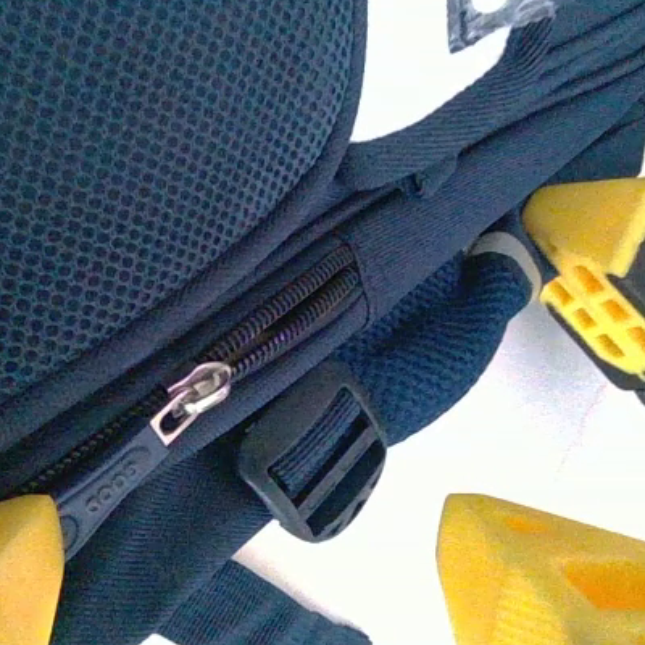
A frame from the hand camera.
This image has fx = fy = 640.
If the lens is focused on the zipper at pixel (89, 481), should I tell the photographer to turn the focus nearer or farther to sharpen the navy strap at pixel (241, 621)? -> Farther.
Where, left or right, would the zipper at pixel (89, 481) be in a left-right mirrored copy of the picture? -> Right.
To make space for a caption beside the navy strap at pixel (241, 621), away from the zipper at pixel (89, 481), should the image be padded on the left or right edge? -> Right.
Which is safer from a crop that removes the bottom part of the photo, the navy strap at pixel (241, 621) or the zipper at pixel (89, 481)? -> The zipper.
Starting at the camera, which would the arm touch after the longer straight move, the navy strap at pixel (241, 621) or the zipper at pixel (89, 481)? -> The navy strap.
